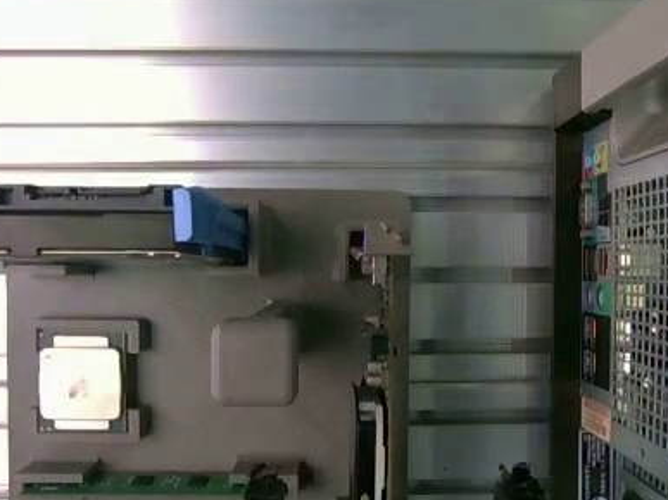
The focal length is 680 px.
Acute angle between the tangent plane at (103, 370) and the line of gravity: 88 degrees
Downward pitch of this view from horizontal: 88 degrees
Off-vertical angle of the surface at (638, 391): 1 degree
